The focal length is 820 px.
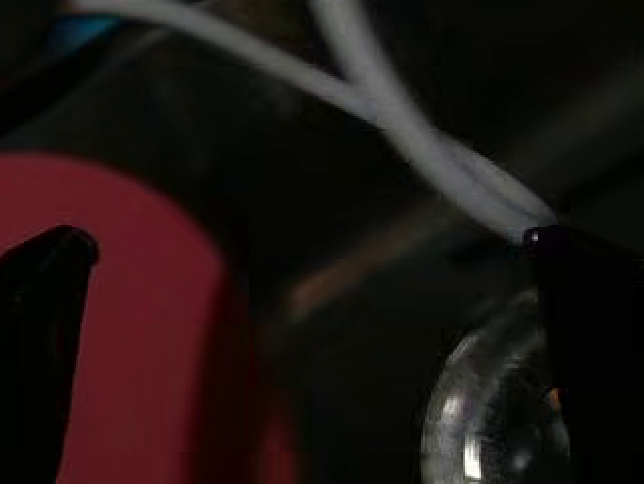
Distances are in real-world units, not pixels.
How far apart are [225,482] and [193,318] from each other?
33mm

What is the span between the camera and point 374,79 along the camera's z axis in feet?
0.813

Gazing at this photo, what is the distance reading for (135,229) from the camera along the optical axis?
180 millimetres

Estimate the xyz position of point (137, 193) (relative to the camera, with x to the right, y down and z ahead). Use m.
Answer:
(-0.043, -0.011, 0.186)

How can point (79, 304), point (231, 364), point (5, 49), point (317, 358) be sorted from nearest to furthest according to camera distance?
point (79, 304) < point (231, 364) < point (5, 49) < point (317, 358)

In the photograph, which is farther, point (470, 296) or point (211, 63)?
point (470, 296)

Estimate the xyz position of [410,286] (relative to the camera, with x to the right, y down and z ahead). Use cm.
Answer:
(4.4, 2.1, 42.6)

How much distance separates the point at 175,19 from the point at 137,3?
16 mm

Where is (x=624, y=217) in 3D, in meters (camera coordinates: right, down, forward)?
(0.158, -0.014, 0.440)

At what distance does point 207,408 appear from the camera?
15.1cm

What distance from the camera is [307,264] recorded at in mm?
413

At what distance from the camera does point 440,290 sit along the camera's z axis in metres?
0.425

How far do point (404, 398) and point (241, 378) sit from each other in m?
0.262

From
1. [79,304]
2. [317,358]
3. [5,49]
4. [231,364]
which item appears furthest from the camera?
[317,358]

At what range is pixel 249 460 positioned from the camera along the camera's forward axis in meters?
0.143

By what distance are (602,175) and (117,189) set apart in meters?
0.334

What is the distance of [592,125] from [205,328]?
1.166ft

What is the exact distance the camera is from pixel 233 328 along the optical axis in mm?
156

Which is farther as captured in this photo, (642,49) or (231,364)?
(642,49)

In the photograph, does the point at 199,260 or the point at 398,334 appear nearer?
the point at 199,260

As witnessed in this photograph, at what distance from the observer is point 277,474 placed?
14.1cm

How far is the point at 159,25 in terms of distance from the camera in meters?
0.308

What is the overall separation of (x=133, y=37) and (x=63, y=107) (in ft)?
0.127
